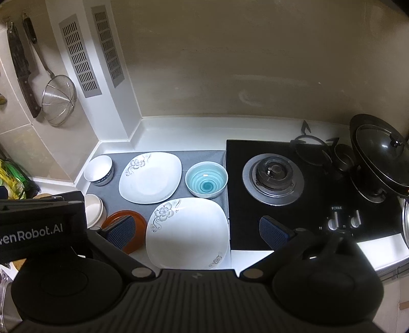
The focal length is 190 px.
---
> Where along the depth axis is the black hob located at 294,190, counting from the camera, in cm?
53.7 centimeters
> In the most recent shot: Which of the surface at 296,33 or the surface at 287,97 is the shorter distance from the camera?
the surface at 296,33
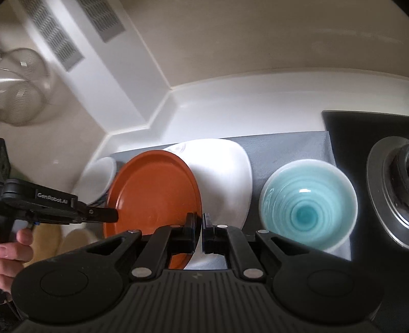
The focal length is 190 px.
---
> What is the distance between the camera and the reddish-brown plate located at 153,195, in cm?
20.4 centimeters
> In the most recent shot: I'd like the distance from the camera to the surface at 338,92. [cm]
31.6 centimeters
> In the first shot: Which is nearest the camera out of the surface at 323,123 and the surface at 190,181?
the surface at 190,181
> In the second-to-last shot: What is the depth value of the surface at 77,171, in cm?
59.8 centimeters
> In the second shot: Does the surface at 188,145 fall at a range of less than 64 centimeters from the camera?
yes
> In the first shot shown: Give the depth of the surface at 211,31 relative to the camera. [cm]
48.4 centimeters
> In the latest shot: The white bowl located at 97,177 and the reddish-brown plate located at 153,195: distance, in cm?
23.2 centimeters
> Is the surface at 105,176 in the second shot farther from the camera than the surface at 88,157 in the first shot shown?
no
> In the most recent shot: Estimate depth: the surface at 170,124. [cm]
47.1 centimeters
